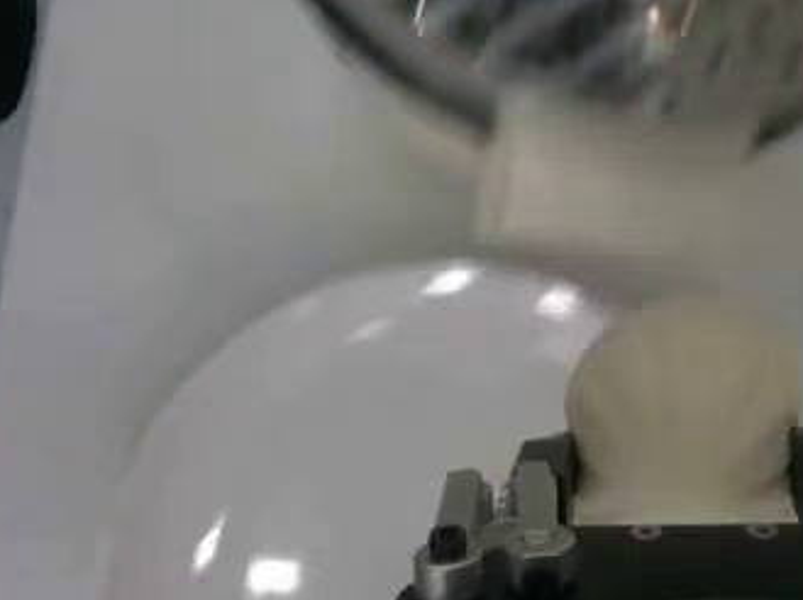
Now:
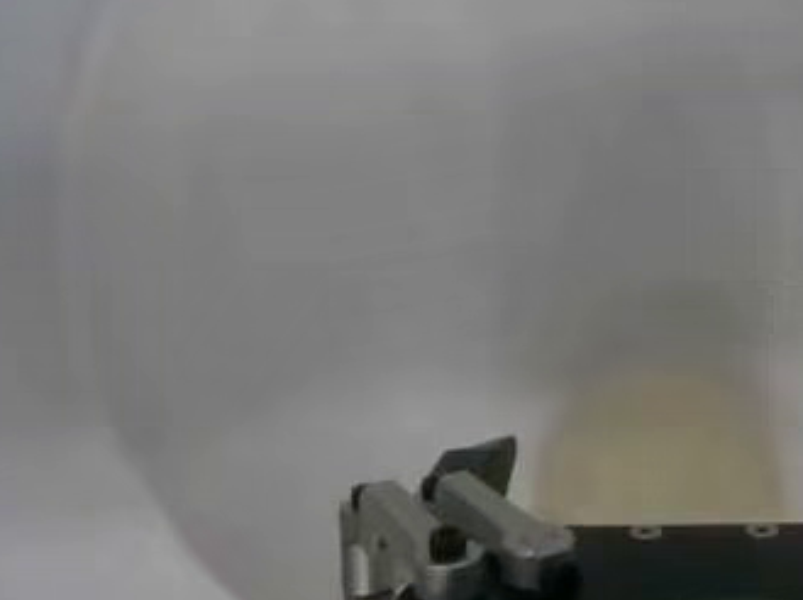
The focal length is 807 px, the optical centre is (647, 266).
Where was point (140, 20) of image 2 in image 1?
[184, 408]
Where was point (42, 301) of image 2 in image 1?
[71, 550]
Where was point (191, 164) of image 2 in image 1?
[189, 490]
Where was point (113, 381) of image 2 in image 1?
out of view
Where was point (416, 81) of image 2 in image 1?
[337, 457]
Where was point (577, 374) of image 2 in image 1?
out of view
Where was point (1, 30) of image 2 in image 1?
[99, 383]
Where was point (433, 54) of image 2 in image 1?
[351, 443]
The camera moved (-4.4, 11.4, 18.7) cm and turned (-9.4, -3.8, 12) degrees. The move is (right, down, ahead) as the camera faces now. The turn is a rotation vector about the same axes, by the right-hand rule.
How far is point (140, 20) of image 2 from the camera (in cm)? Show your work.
Same point in image 1: (184, 408)
Lens distortion: small
With the camera's turn undone = (184, 408) rotated by (9.4, 3.8, -12) degrees = (286, 355)
Parallax in y = 355 - 20 = 335 px
Pixels from centre = 355 - 266 = 89 px
Depth = (focal length · move down - pixels from centre · move ahead) / parallax = (807 · 11.4 - 89 · 18.7) / 335 = (9199.8 - 1664.3) / 335 = 7535.5 / 335 = 22.5 cm
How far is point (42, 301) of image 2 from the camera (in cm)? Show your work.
Same point in image 1: (71, 550)
Lens distortion: too large to triangulate
Depth by eye ≈ 24.0 cm
